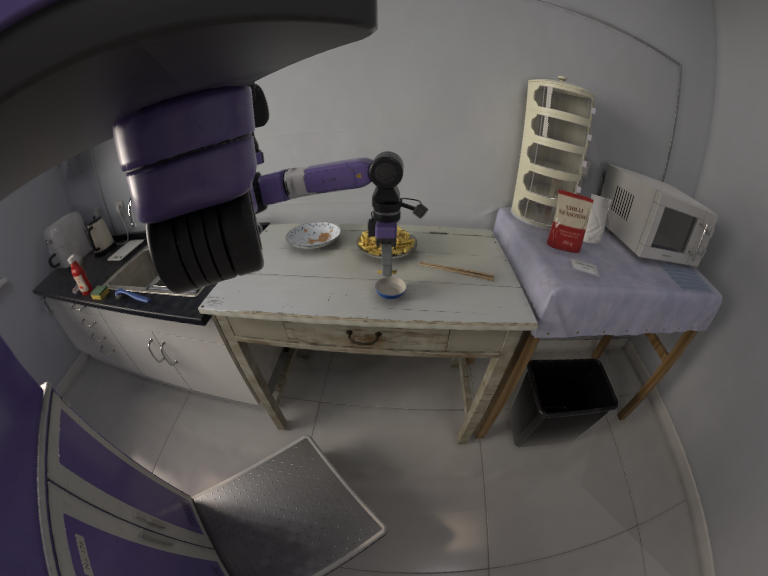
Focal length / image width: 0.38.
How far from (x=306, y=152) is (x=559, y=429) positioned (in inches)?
62.76

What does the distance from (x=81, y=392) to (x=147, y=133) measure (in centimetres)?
242.0

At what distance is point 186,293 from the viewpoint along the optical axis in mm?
890

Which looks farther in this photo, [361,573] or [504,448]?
[504,448]

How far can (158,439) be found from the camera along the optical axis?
1.089 meters

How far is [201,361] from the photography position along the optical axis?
1037 millimetres

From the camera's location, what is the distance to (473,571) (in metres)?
0.704

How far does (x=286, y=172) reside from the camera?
0.594 metres

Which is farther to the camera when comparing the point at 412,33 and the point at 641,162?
the point at 641,162

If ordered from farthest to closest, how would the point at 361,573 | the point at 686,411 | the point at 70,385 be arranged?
1. the point at 70,385
2. the point at 686,411
3. the point at 361,573

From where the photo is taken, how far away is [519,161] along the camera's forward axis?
100.8 centimetres

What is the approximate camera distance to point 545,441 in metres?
1.100

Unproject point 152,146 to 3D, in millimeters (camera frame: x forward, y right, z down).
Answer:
(159, -184, -112)

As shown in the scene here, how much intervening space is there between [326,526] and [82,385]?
2.092 meters

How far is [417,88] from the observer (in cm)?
88.4

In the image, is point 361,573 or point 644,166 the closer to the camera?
point 361,573

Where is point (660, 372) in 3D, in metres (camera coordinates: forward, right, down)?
(0.915, 1.347, 0.412)

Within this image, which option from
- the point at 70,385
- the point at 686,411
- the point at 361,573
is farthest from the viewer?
the point at 70,385

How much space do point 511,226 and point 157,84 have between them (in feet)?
3.425

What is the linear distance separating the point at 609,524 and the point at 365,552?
1.112 meters

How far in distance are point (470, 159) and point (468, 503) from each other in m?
1.417

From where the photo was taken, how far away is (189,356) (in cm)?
103.0

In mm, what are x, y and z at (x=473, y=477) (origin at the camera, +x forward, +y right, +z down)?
(1056, 396, 839)
